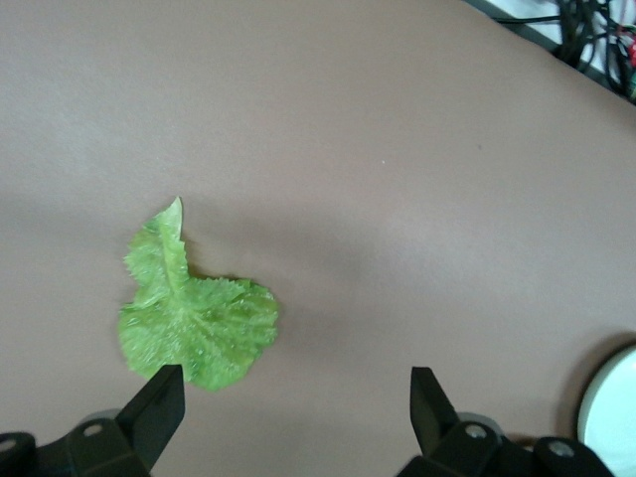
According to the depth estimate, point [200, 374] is 34.4 centimetres from the camera.
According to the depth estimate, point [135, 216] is 31.7 centimetres from the camera.
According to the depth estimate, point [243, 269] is 34.6 centimetres from the camera.
